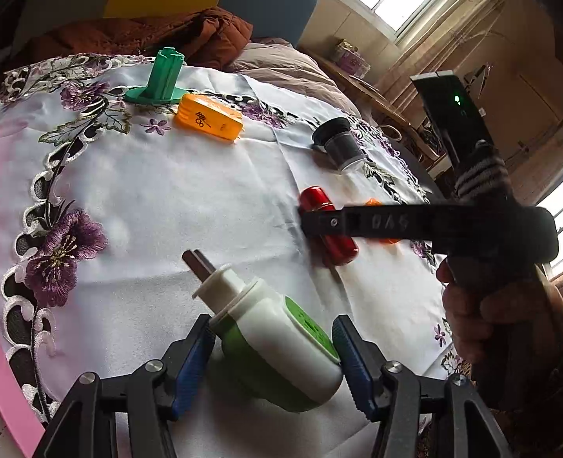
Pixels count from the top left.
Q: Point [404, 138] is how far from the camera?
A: 62.5 inches
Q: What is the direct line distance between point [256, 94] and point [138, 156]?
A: 9.6 inches
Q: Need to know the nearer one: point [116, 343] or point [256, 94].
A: point [116, 343]
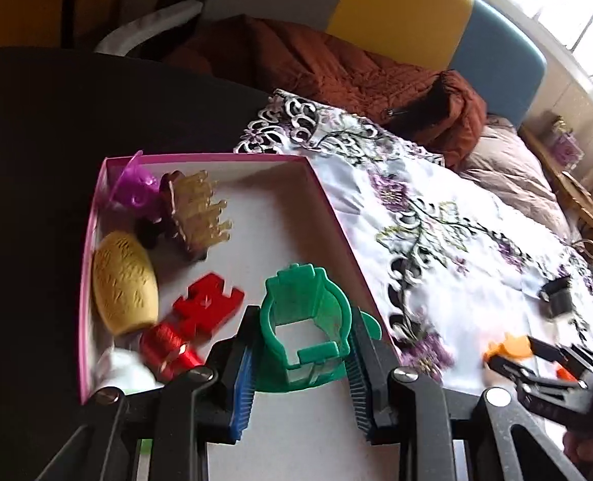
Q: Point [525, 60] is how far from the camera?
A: 28.2 inches
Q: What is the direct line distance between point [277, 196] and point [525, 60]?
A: 41.6 inches
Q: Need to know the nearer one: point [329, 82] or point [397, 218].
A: point [397, 218]
